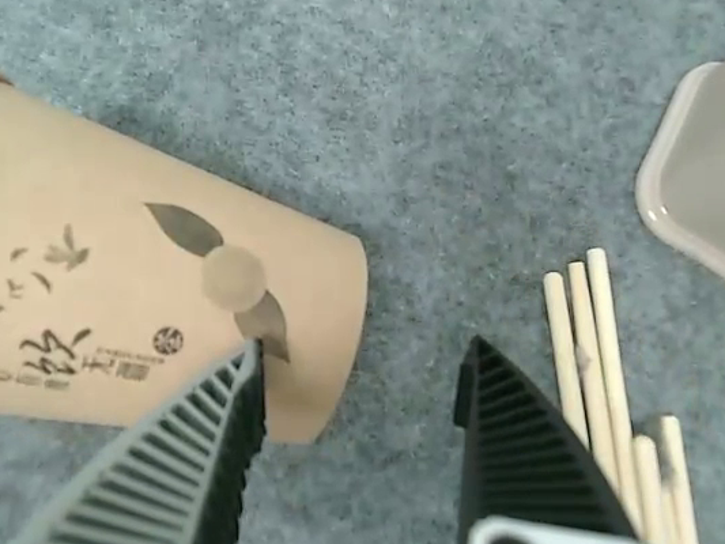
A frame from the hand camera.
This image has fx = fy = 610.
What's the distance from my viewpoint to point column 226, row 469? 0.095 metres
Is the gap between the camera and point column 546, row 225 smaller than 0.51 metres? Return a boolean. true
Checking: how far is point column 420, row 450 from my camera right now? 0.183 metres
